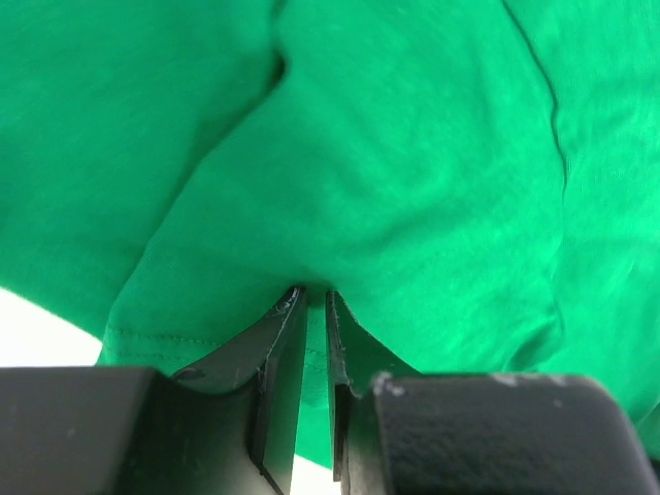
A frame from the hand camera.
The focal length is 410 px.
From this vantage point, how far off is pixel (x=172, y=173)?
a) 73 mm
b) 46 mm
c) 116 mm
c

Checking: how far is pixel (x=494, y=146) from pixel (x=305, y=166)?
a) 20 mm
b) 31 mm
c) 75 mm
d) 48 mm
c

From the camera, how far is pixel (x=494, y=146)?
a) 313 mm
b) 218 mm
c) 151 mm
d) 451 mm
c

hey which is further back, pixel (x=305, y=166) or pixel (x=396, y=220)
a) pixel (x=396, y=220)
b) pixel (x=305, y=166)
a

